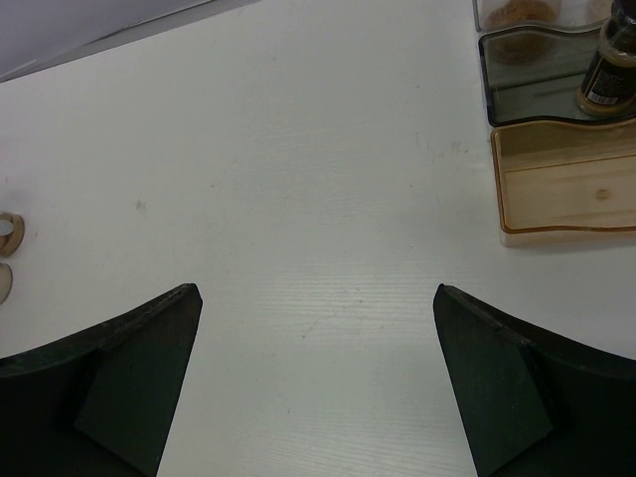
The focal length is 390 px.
left or right for the dark bottle near column 606, row 65
1: right 2: left
Answer: 1
Along the line the hand is pointing, how far ahead of the fingertips does the dark bottle near column 606, row 65 lie?
1: 17.8cm 2: 11.8cm 3: 26.9cm
Answer: 1
